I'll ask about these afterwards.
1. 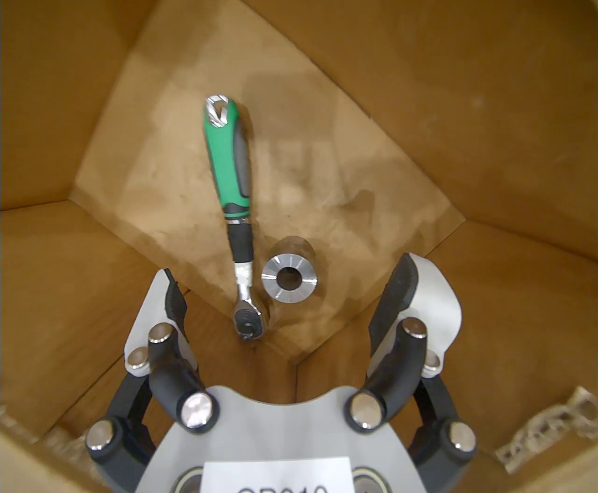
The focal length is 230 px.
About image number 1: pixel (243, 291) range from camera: 20 cm
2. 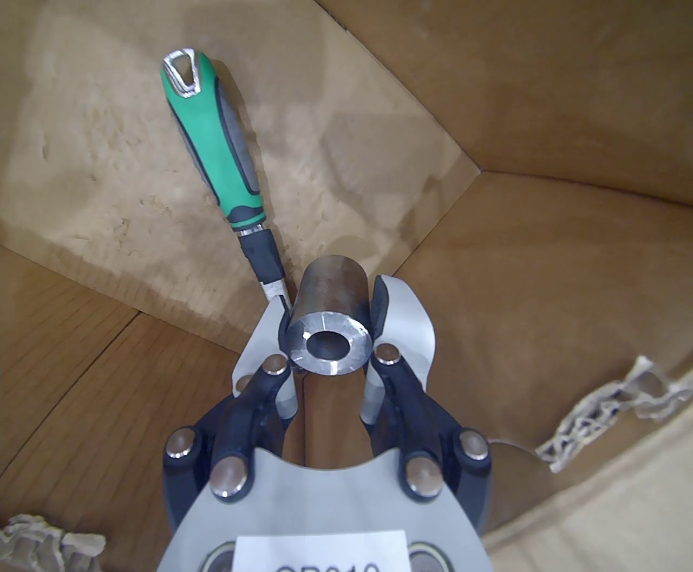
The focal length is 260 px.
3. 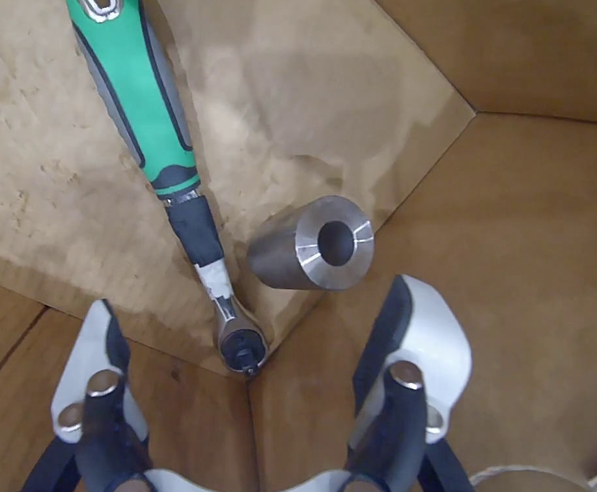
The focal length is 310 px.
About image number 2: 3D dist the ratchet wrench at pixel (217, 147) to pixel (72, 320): 14 cm
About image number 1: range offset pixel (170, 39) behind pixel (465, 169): 3 cm
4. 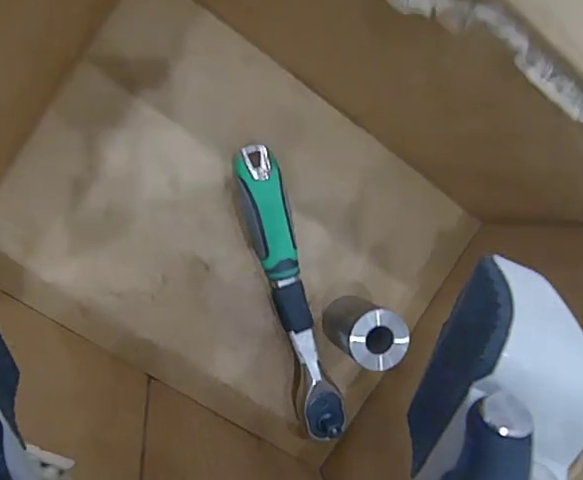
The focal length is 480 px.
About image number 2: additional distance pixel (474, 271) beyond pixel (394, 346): 6 cm
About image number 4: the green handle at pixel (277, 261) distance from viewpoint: 30 cm
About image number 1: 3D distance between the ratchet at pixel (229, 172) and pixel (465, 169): 15 cm
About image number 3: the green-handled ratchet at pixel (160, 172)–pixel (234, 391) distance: 16 cm
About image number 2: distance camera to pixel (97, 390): 14 cm
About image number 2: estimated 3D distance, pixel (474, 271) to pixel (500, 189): 6 cm
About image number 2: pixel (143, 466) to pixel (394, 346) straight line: 14 cm
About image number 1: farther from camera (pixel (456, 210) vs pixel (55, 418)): pixel (456, 210)
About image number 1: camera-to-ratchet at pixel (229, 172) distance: 16 cm
